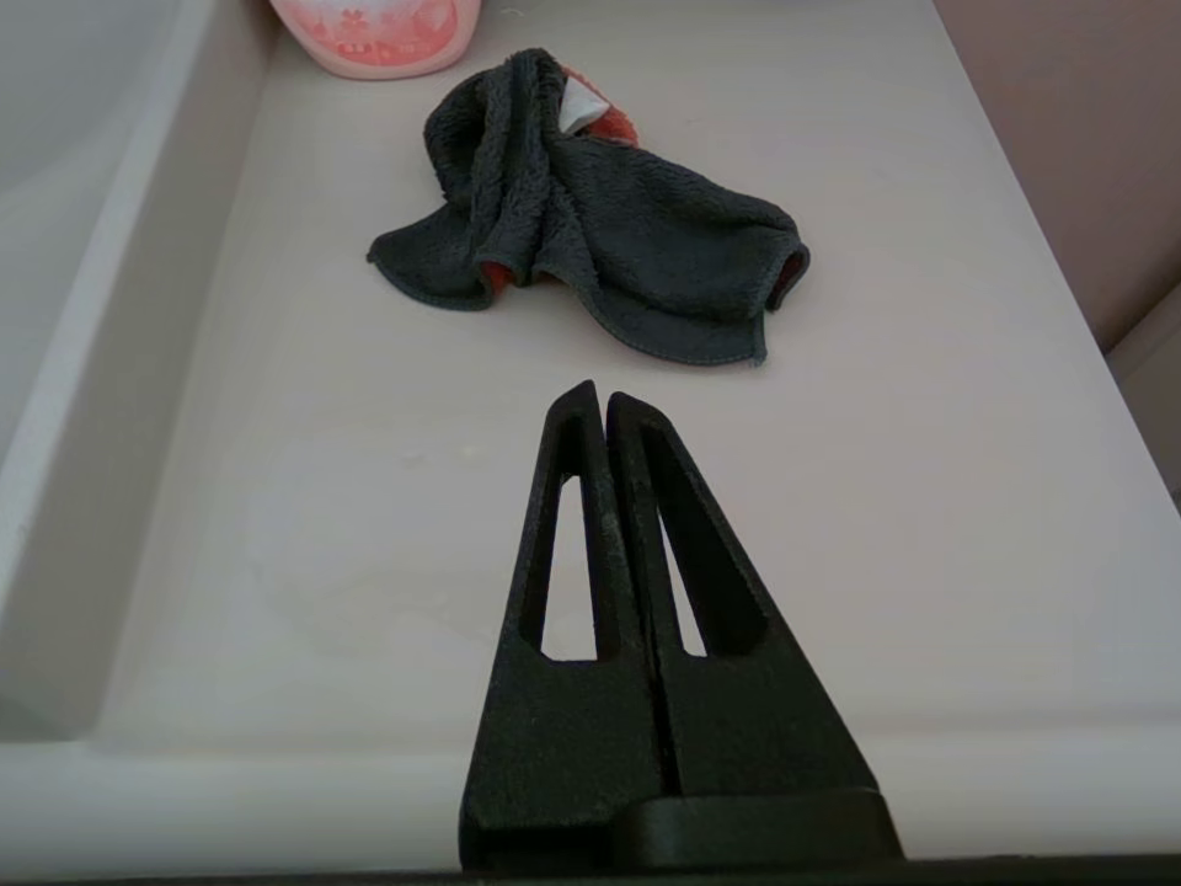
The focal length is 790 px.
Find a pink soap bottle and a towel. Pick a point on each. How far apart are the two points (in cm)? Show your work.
Pink soap bottle: at (372, 38), depth ≈ 36.5 cm
Towel: at (678, 254), depth ≈ 32.6 cm
Gap across the image ≈ 17.4 cm
Depth gap = 36.5 - 32.6 = 3.9 cm
Distance = sqrt(gap across the image^2 + depth gap^2) = sqrt(17.4^2 + 3.9^2) = 17.8 cm
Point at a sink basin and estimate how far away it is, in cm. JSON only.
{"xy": [5, 137], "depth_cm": 40.1}
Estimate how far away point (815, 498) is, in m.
0.291
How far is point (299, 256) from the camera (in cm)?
35.4
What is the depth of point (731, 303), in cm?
31.5
